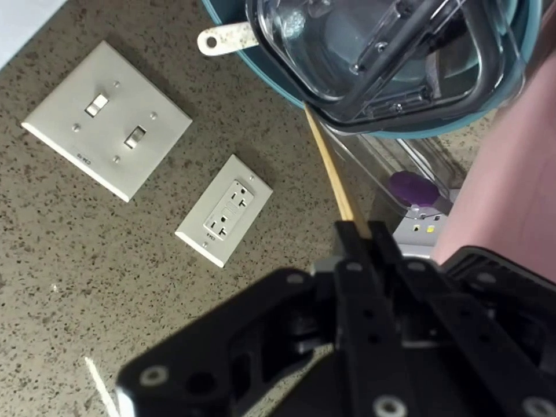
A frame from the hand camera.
- Give me the depth of point (44,276).
Options: 18.9 centimetres | 40.3 centimetres
- 40.3 centimetres
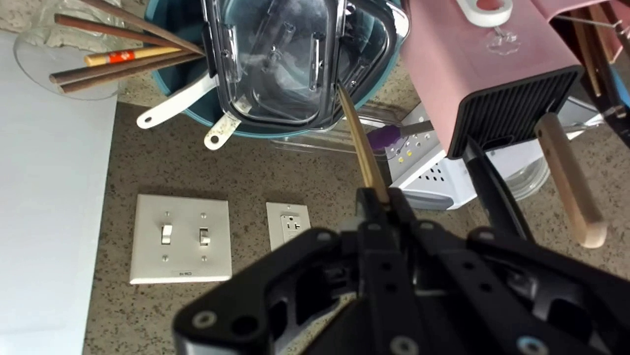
- Give me the depth of point (583,306).
Options: 9.6 centimetres | 5.0 centimetres
- 9.6 centimetres
